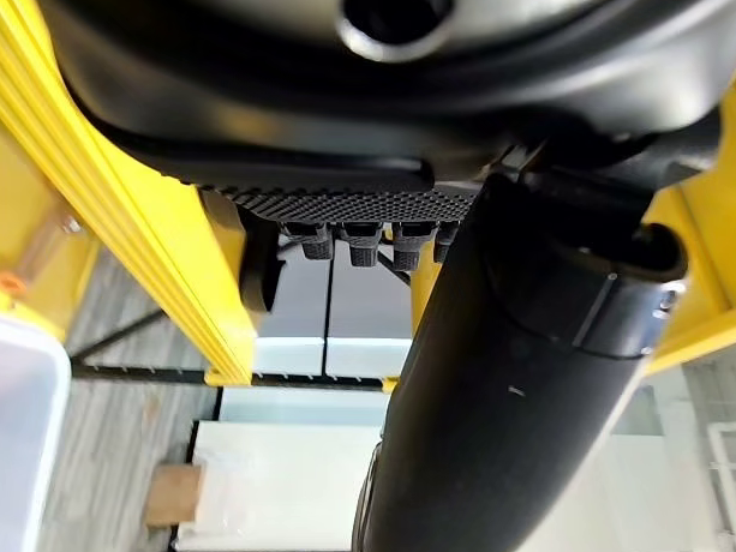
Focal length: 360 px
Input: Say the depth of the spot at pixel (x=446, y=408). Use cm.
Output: The spot at pixel (x=446, y=408) sits about 7.0 centimetres away.
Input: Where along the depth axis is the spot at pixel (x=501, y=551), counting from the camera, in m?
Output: Somewhere near 0.073 metres.
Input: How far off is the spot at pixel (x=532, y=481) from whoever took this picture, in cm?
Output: I'd say 6.6 centimetres.
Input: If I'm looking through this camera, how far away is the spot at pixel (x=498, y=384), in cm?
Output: Somewhere near 6.4 centimetres.
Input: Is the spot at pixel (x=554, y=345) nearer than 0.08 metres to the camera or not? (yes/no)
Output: Yes.
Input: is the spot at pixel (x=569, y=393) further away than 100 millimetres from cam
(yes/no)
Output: No.
